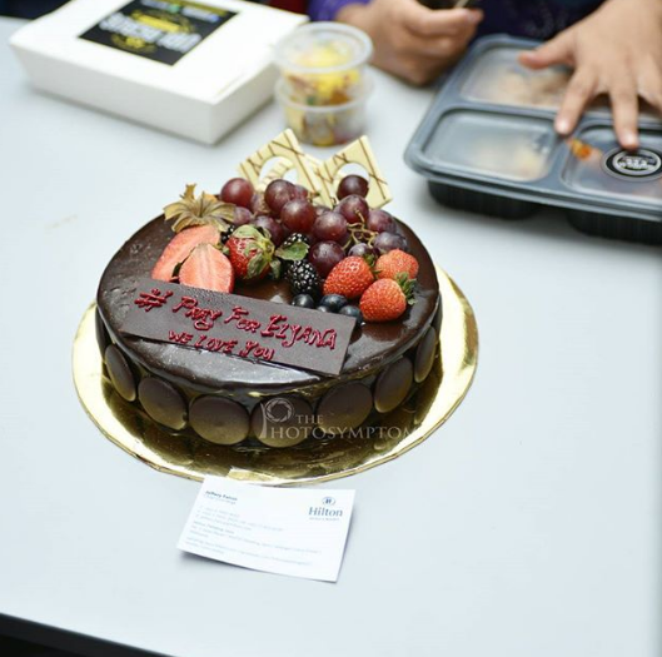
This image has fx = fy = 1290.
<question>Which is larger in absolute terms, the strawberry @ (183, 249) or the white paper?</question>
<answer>the white paper</answer>
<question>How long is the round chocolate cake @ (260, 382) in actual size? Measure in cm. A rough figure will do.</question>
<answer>about 19 centimetres</answer>
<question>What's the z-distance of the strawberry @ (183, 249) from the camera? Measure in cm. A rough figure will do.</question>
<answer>about 78 centimetres</answer>
